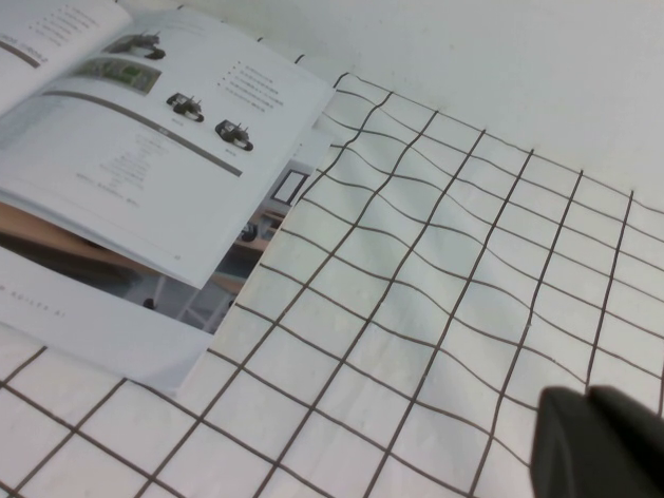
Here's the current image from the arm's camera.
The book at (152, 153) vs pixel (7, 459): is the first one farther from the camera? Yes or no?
Yes
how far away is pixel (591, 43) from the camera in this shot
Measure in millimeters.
509mm
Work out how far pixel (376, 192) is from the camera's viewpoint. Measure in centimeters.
49.4cm
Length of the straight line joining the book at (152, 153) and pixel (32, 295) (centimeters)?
13.2cm
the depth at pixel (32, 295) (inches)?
14.6in
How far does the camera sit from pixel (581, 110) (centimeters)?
54.5cm
